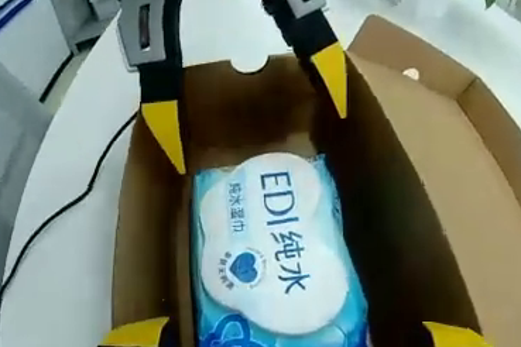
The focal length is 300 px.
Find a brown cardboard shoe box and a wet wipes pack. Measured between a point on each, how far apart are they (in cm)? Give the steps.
Brown cardboard shoe box: at (463, 236), depth ~ 13.1 cm
Wet wipes pack: at (281, 306), depth ~ 13.2 cm
Difference in the image plane ~ 9.7 cm
Depth difference = 13.2 - 13.1 = 0.1 cm
Straight-line distance = sqrt(difference in the image plane**2 + depth difference**2) = sqrt(9.7**2 + 0.1**2) = 9.7 cm
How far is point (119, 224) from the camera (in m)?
0.13
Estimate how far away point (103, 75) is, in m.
0.35
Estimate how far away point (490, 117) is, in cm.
23.1
